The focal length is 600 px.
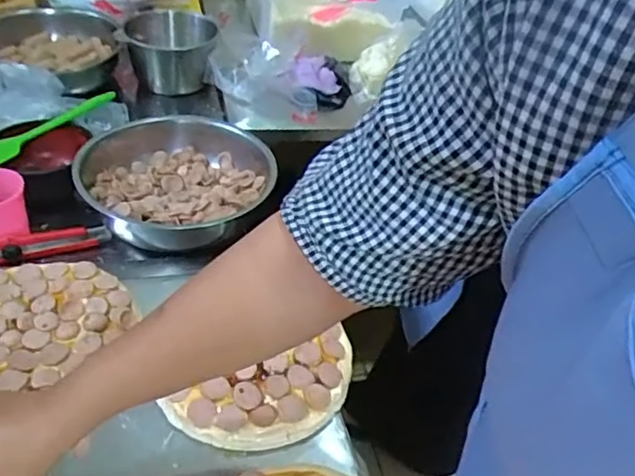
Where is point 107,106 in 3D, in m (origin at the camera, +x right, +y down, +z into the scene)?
(-0.330, -0.206, 0.931)

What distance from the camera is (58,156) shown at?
895mm

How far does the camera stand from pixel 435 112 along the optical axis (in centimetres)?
27.9

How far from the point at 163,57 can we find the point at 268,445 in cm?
73.0

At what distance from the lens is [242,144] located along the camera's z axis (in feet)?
2.955

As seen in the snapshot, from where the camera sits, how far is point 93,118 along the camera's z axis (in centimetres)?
90.6

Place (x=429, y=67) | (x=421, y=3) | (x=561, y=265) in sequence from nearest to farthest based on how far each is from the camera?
(x=561, y=265)
(x=429, y=67)
(x=421, y=3)

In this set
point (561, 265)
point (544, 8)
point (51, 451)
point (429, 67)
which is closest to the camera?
point (544, 8)

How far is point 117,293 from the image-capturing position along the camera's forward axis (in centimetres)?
62.3

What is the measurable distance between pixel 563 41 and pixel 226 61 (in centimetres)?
92.6

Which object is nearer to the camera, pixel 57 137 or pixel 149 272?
pixel 149 272

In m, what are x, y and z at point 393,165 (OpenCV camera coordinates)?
(0.039, -0.038, 0.313)

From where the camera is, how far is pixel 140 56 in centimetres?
105.8

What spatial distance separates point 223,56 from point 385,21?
38.5 cm

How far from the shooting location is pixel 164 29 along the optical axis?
1.148 metres

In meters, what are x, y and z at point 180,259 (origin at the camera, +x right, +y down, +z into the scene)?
(-0.176, 0.027, 0.766)

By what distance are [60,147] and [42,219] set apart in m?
0.118

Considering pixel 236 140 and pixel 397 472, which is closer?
pixel 236 140

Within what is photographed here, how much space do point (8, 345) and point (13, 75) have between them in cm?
52.9

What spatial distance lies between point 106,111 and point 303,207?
2.170 ft

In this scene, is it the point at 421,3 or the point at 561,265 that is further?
the point at 421,3

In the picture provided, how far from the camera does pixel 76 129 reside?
874 millimetres

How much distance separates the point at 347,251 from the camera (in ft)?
1.184
